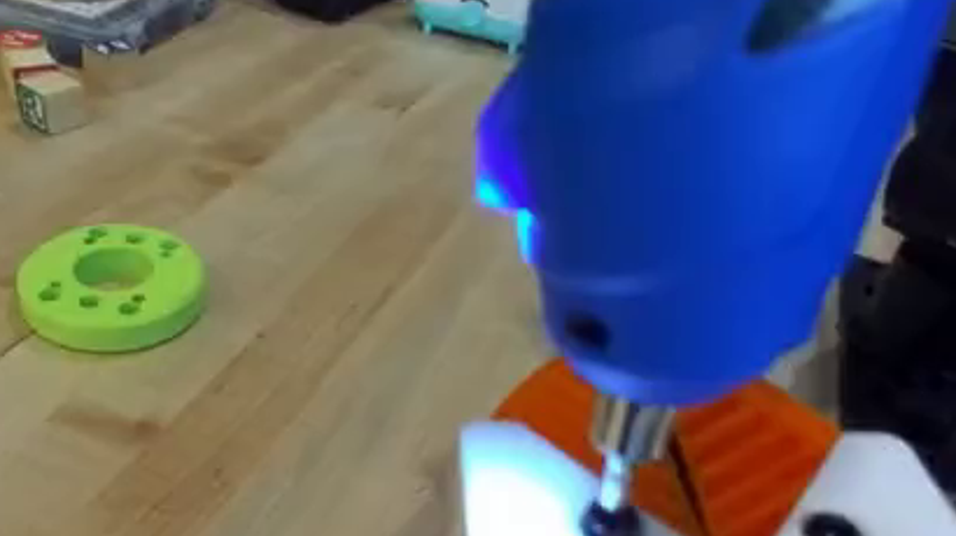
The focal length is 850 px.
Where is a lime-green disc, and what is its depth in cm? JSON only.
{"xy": [110, 285], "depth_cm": 43.8}
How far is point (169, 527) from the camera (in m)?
0.330
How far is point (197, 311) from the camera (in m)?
0.429
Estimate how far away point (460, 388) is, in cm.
41.9
